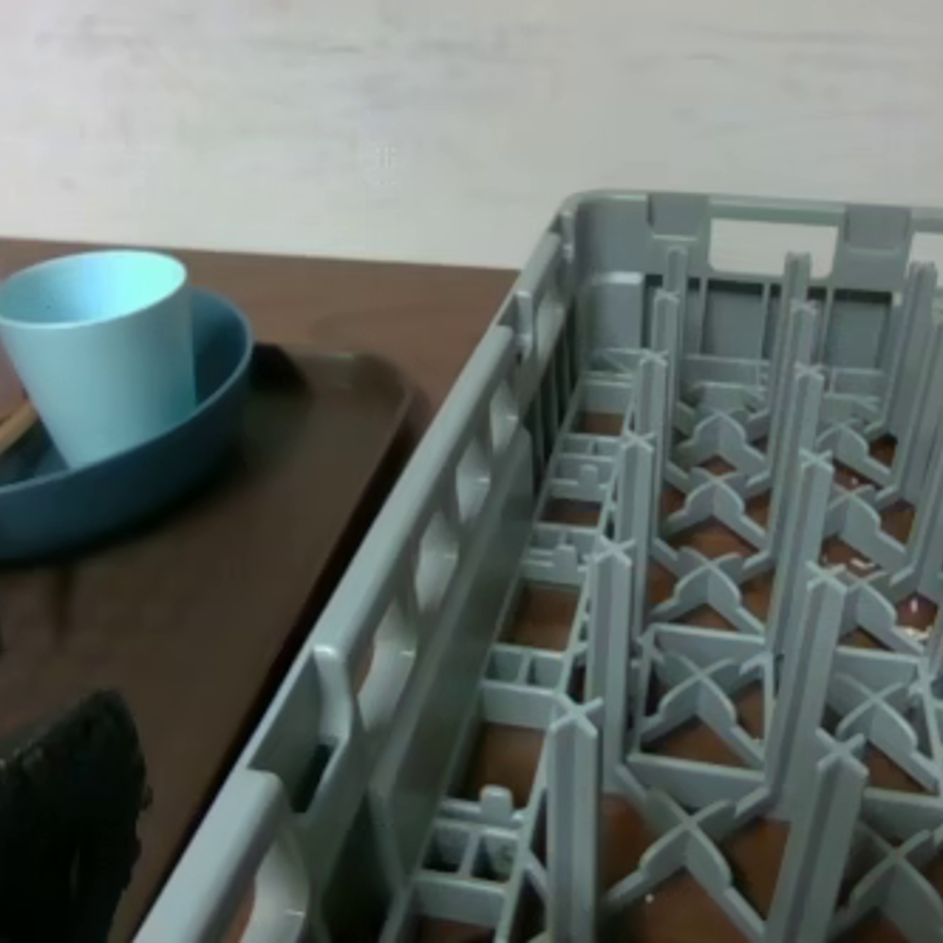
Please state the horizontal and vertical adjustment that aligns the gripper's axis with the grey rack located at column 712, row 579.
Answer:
5.0 centimeters right; 11.7 centimeters down.
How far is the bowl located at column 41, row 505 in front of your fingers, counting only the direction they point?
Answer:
Roughly 22.2 centimeters.
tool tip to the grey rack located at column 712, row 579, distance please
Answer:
Roughly 24.5 centimeters.
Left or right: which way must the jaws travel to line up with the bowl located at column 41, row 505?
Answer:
Left.
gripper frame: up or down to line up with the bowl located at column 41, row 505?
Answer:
Down.
